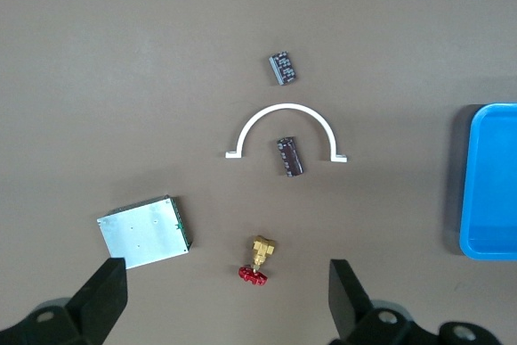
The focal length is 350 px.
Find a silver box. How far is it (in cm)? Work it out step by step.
Pixel: (144, 233)
Edge pixels: (106, 243), (181, 223)
Apparent span = √((181 - 106)² + (243 - 223)²) = 78 px
True span ≈ 13.2 cm
Depth = focal length · true span / apparent span = 350 · 13.2 / 78 = 59.2 cm
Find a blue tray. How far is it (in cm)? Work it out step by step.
Pixel: (496, 208)
Edge pixels: (495, 103), (495, 259)
Apparent span = 259 - 103 = 156 px
True span ≈ 26.4 cm
Depth = focal length · true span / apparent span = 350 · 26.4 / 156 = 59.2 cm
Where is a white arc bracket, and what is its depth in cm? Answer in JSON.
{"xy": [336, 157], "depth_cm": 56.1}
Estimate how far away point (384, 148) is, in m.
0.583
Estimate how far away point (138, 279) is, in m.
0.625
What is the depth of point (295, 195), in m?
0.597
